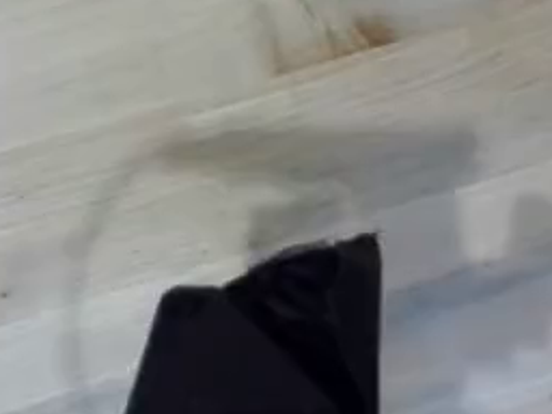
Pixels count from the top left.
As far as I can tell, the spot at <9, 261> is 0.458 m from the camera.
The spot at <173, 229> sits 0.455 m from the camera.
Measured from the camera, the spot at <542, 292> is 0.448 m away.
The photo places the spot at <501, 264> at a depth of 0.449 m.
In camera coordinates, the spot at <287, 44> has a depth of 0.451 m.
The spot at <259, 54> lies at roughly 0.451 m from the camera.
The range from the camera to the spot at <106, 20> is 0.453 m.
